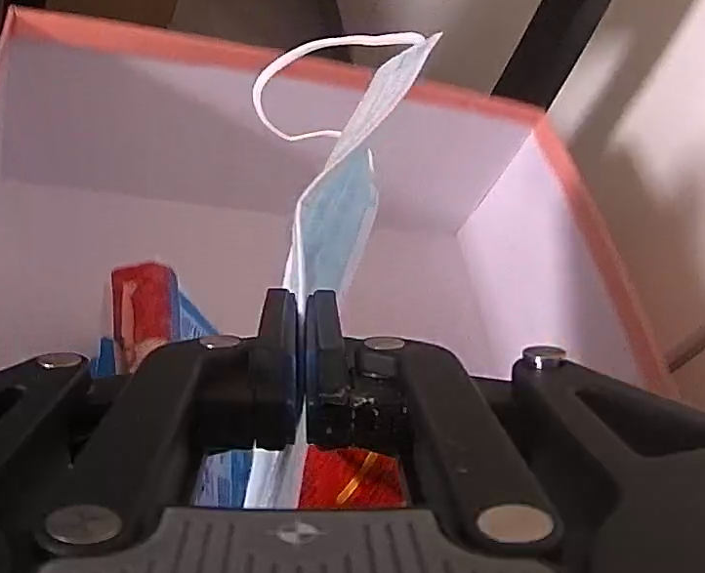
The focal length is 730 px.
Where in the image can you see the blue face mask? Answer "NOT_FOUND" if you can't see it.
(335, 213)
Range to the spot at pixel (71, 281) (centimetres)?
36.9 centimetres
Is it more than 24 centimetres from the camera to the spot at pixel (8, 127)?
yes
